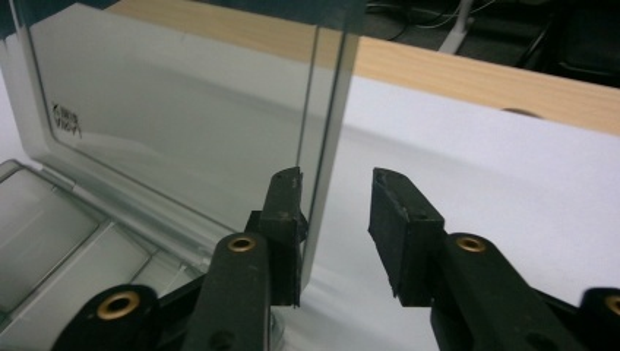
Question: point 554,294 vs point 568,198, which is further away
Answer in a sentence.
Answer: Point 568,198 is farther.

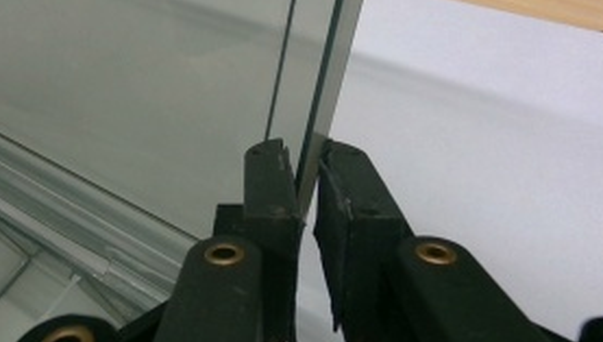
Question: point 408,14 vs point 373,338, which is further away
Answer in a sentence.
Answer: Point 408,14 is farther.

